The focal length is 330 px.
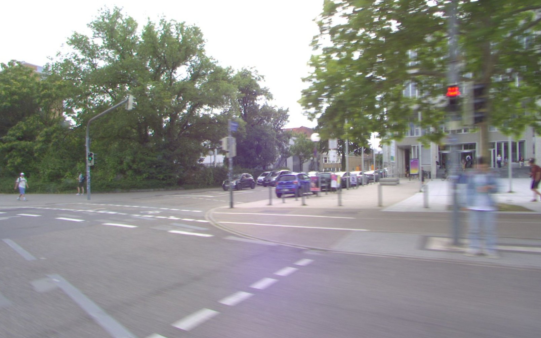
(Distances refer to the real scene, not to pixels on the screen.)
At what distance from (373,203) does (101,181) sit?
74.8 feet

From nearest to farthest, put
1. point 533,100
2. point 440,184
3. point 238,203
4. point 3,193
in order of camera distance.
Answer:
point 533,100 → point 238,203 → point 3,193 → point 440,184

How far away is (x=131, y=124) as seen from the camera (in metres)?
31.4

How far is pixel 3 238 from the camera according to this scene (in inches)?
326

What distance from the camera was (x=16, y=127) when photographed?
1198 inches

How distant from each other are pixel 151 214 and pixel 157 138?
19.6 m

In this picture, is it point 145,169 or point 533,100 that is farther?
point 145,169

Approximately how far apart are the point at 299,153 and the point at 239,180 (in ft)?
107

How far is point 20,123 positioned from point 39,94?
470 cm

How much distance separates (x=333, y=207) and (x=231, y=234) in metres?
5.84

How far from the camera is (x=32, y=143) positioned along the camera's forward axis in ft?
97.4

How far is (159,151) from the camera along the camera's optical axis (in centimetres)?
3172

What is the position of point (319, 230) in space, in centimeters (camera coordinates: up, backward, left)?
(-166, -928, -137)

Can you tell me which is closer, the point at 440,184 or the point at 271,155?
the point at 440,184

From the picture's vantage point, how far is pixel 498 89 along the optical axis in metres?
12.7

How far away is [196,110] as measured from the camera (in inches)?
1363

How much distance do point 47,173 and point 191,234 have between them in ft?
83.7

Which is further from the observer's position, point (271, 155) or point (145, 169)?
point (271, 155)

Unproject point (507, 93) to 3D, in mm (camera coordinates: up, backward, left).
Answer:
(2856, -13015, -9318)

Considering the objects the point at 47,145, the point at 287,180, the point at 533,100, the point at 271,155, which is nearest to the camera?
the point at 533,100

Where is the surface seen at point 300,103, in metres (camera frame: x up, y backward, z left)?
(2.72, -14.29, -1.30)

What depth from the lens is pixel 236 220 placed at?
11.4 metres

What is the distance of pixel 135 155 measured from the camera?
29.9 meters
